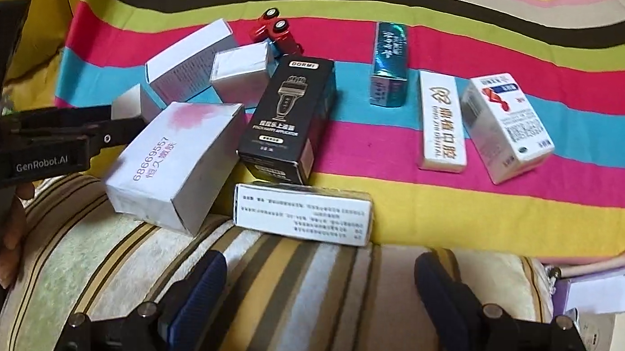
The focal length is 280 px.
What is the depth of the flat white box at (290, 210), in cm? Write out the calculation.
Physical size: about 7.3 cm
Endpoints: (233, 203), (372, 221)
Size in pixels = sqrt((372 - 233)^2 + (221 - 203)^2) = 140 px
Distance from the camera = focal length * physical size / size in pixels = 280 * 7.3 / 140 = 14.6 cm
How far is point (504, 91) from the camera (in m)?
0.154
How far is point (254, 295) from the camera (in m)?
0.111
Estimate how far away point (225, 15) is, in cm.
28.1
